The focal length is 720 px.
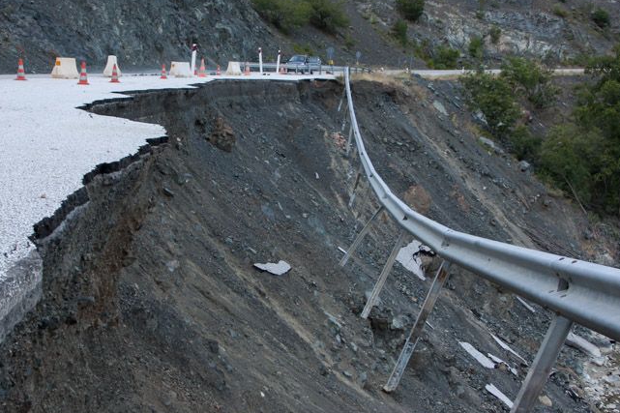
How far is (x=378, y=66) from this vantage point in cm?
5088

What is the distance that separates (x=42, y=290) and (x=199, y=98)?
10.3m

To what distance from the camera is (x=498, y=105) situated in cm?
3483

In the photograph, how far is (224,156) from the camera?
38.8ft

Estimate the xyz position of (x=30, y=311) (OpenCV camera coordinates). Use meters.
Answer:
(-1.26, 0.47, 3.16)

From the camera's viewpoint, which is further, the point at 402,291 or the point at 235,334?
the point at 402,291

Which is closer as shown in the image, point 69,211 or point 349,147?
point 69,211

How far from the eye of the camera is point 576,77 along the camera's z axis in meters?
52.1

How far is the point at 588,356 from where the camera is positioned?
688 inches

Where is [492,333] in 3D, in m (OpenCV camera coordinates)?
(3.44, 2.40, 13.77)

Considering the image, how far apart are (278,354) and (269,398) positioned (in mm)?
1192

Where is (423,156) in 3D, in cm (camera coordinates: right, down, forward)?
(342, -153, 2213)

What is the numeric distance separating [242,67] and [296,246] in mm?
25653

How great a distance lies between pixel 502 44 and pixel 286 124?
180ft

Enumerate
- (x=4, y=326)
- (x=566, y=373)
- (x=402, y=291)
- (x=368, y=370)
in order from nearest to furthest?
(x=4, y=326) < (x=368, y=370) < (x=402, y=291) < (x=566, y=373)

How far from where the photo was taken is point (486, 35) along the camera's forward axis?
66571mm

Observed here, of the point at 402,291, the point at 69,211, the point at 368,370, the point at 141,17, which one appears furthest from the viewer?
the point at 141,17

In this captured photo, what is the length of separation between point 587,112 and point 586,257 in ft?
42.4

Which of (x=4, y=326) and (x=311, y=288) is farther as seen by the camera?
(x=311, y=288)

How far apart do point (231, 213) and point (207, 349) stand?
14.4 feet

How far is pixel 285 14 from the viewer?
48.6 metres

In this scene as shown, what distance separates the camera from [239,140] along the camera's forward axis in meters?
13.2

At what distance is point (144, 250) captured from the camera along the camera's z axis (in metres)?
6.68
